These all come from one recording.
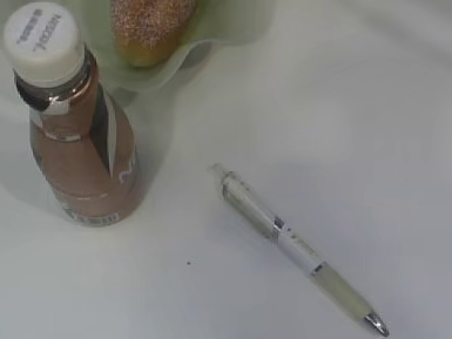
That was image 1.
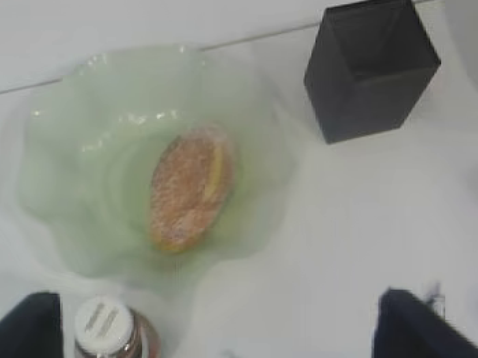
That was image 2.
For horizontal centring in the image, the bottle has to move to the right.
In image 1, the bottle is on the left.
